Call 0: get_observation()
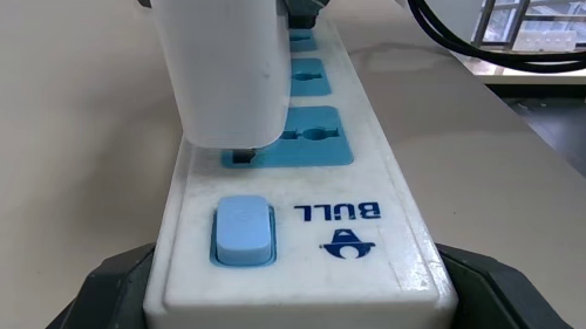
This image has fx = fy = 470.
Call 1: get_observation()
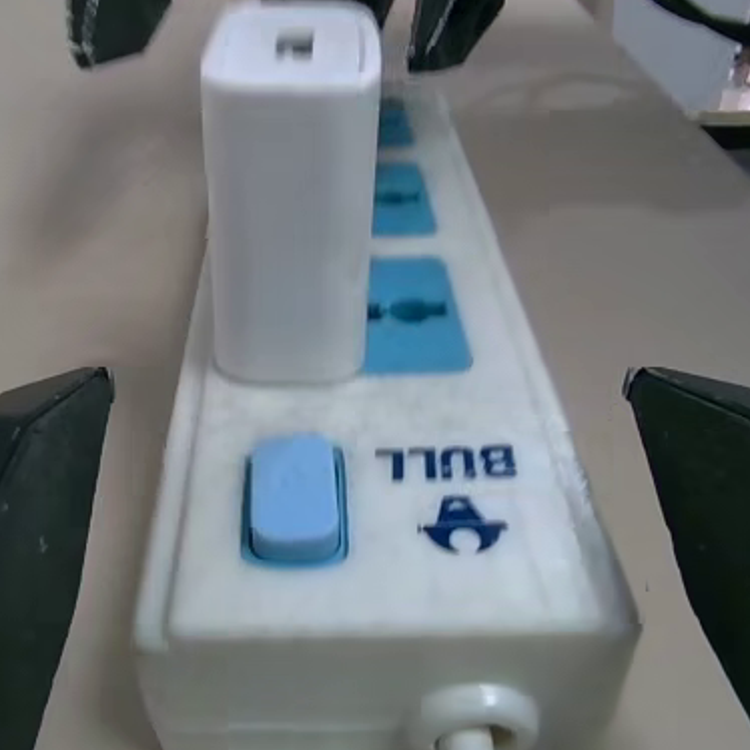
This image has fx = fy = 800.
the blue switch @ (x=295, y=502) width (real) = 0.5 inches
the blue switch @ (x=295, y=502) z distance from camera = 4.2 inches
